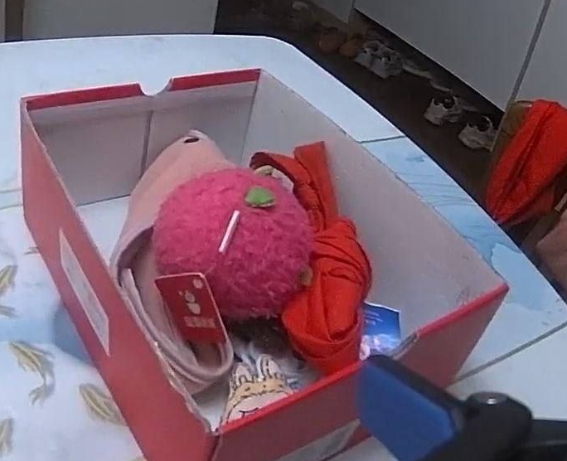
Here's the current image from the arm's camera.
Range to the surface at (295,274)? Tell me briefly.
Relative to the camera, the surface at (295,274) sits at a depth of 34.7 cm.
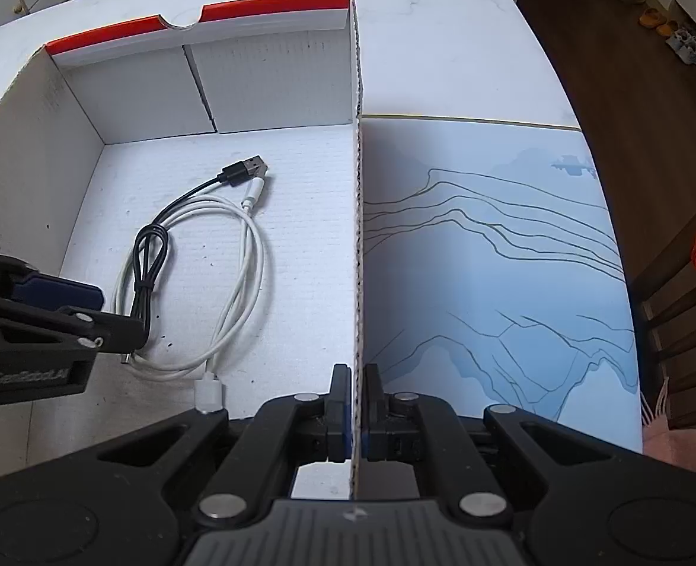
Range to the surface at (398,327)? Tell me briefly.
Relative to the camera, the surface at (398,327) sits at a depth of 21.1 cm.
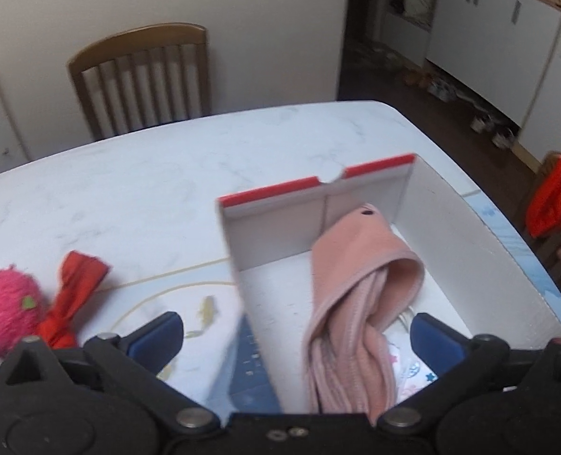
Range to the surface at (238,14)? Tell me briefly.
Relative to the camera, the surface at (238,14) sits at a depth of 96.5 cm.
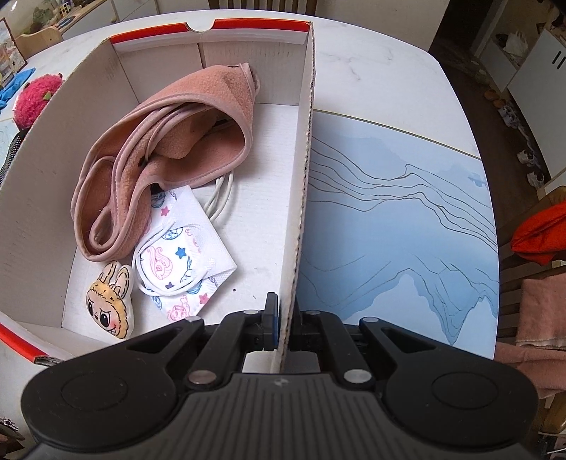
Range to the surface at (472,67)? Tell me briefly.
Relative to the camera, the surface at (472,67) sits at a depth of 148.7 cm.
